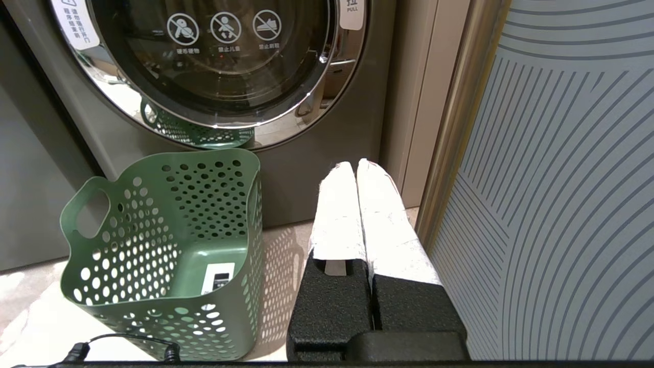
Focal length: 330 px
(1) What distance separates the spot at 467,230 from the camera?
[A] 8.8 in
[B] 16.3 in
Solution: B
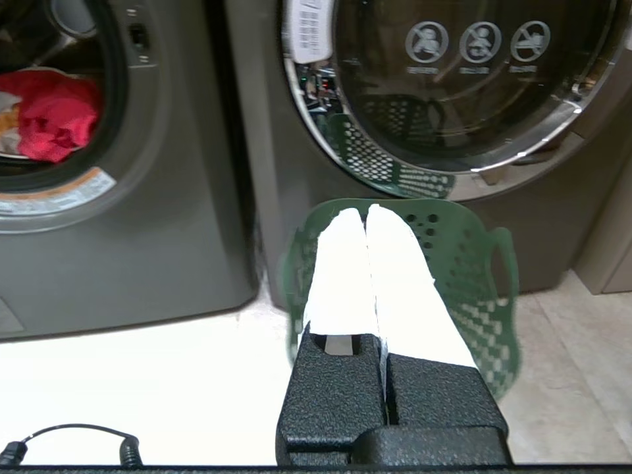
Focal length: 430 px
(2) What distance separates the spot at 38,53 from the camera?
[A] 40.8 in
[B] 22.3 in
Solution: A
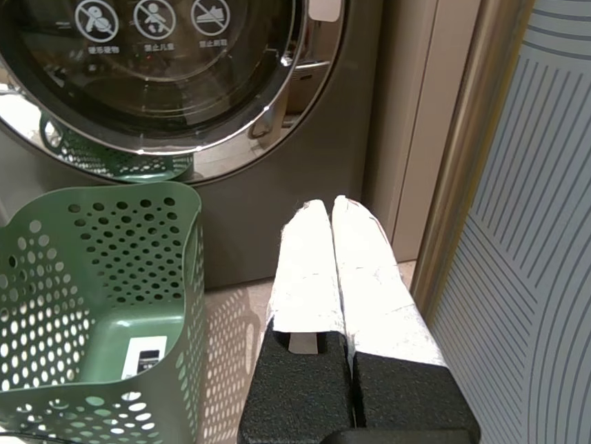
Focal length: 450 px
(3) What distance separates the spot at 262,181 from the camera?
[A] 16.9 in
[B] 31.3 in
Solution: B
